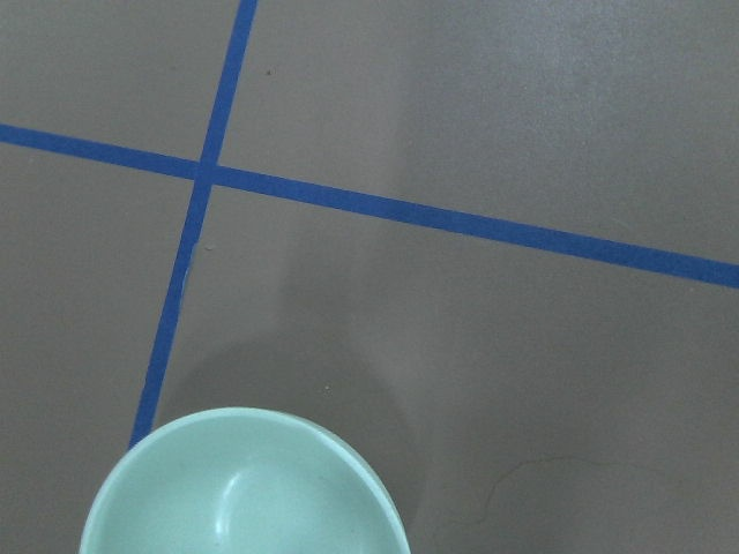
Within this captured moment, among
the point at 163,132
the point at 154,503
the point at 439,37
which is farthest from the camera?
the point at 163,132

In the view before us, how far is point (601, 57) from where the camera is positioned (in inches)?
9.64

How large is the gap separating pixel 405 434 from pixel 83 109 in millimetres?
243

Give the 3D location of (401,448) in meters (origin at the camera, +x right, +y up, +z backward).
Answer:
(0.015, -0.081, -0.249)

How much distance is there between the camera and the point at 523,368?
0.242 metres

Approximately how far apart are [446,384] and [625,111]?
149 mm

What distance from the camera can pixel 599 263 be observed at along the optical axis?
0.785 ft

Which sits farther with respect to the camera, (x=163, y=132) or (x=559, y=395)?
(x=163, y=132)

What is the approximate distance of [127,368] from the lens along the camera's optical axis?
276 mm

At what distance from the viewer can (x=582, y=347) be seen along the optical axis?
0.238m

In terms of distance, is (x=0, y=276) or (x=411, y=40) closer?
(x=411, y=40)

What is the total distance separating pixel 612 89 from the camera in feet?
0.798

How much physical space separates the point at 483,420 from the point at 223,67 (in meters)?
0.219

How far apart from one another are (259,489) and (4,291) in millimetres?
179

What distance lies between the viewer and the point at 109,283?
281 mm

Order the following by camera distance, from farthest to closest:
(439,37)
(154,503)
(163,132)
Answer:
(163,132) > (439,37) > (154,503)

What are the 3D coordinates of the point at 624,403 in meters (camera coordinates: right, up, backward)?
(0.112, -0.056, -0.233)

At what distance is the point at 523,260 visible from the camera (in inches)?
9.64

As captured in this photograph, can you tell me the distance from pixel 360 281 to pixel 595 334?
10.9 cm

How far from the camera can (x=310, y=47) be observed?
0.270 metres

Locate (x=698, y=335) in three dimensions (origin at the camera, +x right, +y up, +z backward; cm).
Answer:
(14.2, -2.6, -23.0)

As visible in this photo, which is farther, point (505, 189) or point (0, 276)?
point (0, 276)

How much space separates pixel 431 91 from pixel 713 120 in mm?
126
